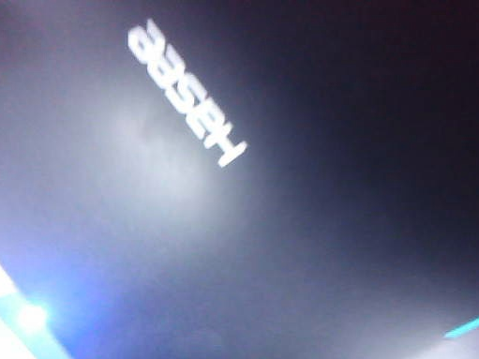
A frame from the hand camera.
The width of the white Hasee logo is 2cm.
